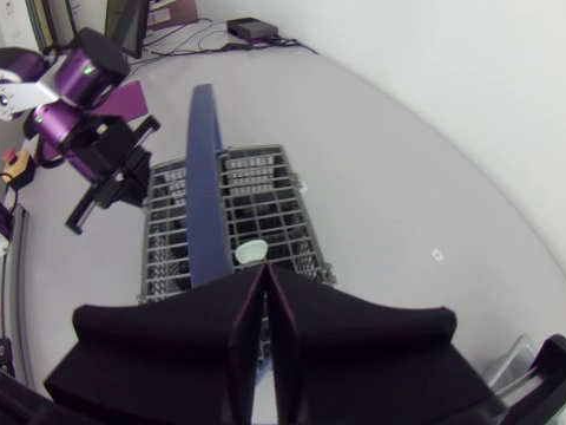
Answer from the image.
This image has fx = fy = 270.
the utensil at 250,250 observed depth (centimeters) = 20.9
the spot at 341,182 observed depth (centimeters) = 42.4
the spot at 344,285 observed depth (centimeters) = 32.1
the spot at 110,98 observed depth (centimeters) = 60.5
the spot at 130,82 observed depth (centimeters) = 67.2
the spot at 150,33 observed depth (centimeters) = 103.0
